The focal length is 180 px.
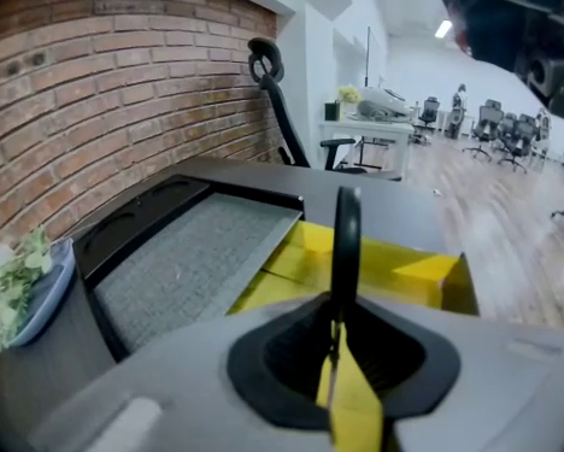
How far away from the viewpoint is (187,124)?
0.65 metres

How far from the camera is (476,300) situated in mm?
89

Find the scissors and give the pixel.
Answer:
(347, 223)

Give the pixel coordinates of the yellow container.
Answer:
(427,270)

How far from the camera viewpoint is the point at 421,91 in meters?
3.11

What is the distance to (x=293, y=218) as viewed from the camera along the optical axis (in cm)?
19.9

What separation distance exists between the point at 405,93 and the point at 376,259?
19.040ft

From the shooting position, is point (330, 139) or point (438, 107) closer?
point (330, 139)

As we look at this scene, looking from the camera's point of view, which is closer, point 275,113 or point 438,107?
point 275,113

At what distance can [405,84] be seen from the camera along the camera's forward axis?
10.693ft

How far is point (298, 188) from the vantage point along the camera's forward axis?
0.39 meters

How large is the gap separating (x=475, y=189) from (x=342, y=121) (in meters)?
2.06

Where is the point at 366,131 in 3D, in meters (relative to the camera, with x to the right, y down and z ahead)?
(0.517, -0.599, 0.965)

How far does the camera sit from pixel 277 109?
52.7 cm

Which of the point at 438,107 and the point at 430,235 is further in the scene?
the point at 438,107

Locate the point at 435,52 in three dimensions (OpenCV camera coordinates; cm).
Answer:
(357.4, -441.6, 223.9)

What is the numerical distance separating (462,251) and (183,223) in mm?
1629

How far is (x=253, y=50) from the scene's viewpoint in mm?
545

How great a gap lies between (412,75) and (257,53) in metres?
5.33
